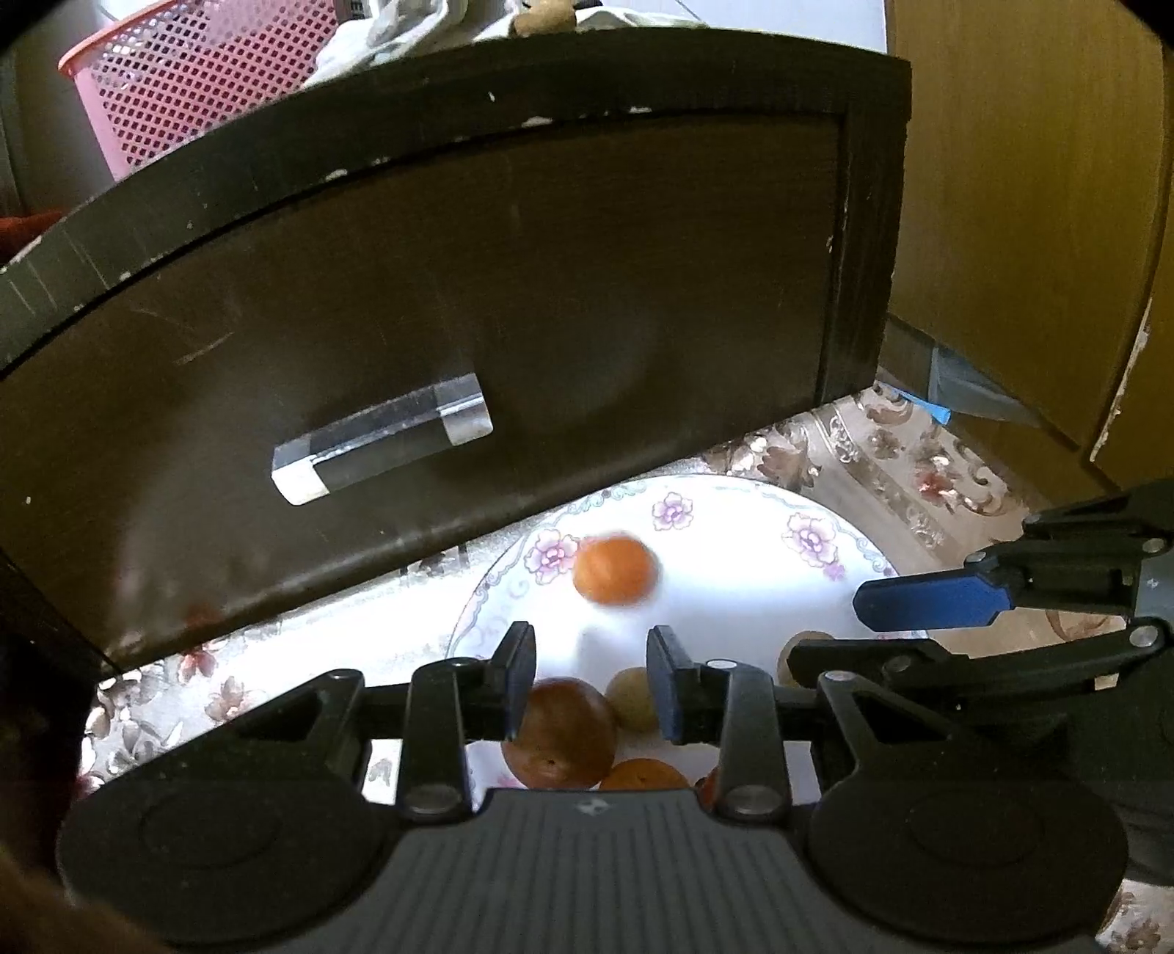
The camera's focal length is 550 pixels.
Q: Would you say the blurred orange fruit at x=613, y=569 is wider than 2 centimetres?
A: yes
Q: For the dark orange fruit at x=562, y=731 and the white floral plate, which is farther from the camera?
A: the white floral plate
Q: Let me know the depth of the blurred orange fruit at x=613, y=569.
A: approximately 22.0 centimetres
